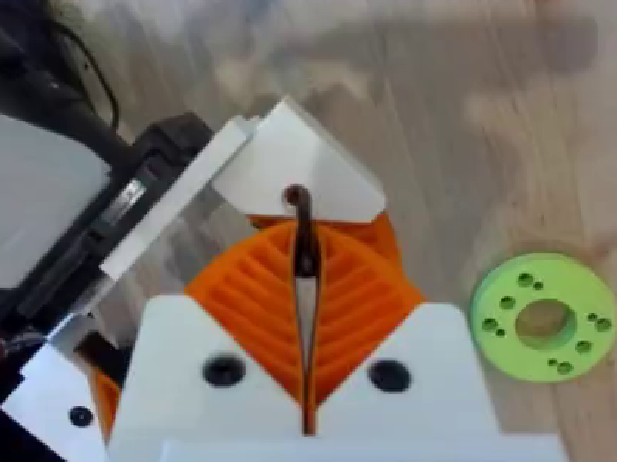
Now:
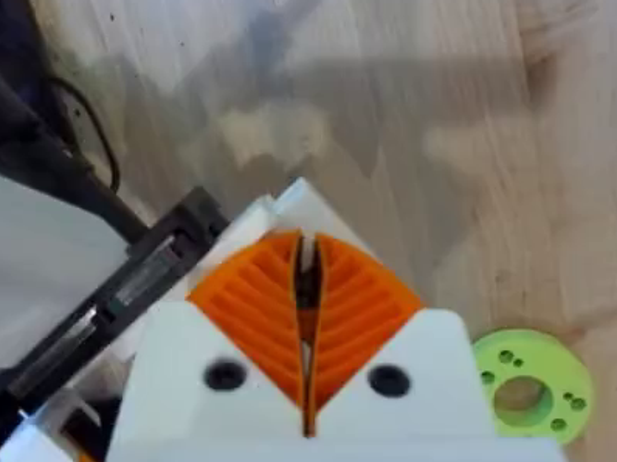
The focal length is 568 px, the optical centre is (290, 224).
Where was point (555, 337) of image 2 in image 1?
[577, 259]
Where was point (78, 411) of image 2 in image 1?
[92, 333]
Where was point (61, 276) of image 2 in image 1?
[51, 191]
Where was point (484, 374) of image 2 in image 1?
[505, 300]
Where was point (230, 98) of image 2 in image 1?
[231, 38]
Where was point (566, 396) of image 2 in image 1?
[590, 317]
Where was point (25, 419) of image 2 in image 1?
[40, 340]
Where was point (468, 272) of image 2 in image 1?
[483, 197]
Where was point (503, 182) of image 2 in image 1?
[513, 101]
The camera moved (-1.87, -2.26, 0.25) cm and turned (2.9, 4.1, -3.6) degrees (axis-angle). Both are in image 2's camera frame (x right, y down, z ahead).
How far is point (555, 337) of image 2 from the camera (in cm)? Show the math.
Match in image 1: (577, 259)
Lens distortion: small
With the camera's turn undone = (577, 259) rotated by (-2.9, -4.1, 3.6) degrees = (525, 303)
Parallax in y = 303 − 337 = -34 px
Pixels from centre = 303 − 224 = 79 px
Depth = (focal length × move down − pixels from centre × move ahead) ÷ parallax = (568 × (-2.26) − 79 × 0.25) ÷ (-34) = (-1283.68 − 19.75) ÷ (-34) = -1303.43 ÷ (-34) = 38.3 cm
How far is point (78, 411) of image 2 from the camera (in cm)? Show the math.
Match in image 1: (92, 333)
Lens distortion: small
With the camera's turn undone = (92, 333) rotated by (-2.9, -4.1, 3.6) degrees = (35, 352)
Parallax in y = 352 − 411 = -59 px
Pixels from centre = 352 − 224 = 128 px
Depth = (focal length × move down − pixels from centre × move ahead) ÷ parallax = (568 × (-2.26) − 128 × 0.25) ÷ (-59) = (-1283.68 − 32) ÷ (-59) = -1315.68 ÷ (-59) = 22.3 cm
